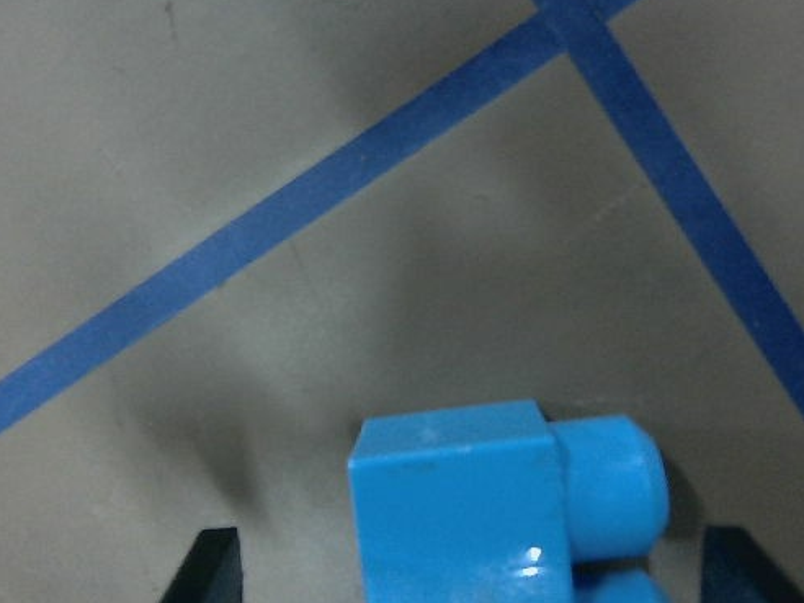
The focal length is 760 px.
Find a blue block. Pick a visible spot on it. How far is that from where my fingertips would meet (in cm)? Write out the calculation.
Where the fingertips would meet: pixel (476, 541), depth ≈ 16.0 cm
Blue block: pixel (481, 502), depth ≈ 13.5 cm
Forward = object depth - fingertip depth = 13.5 - 16.0 = -2.5 cm
Right of the fingertips ≈ -0.1 cm
Down from the fingertips ≈ -1.6 cm
Distance = √(forward² + right² + down²) = √((-2.5)² + (-0.1)² + (-1.6)²) = 3.0 cm
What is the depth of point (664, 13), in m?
0.16
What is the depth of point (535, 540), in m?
0.14
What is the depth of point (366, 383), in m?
0.17
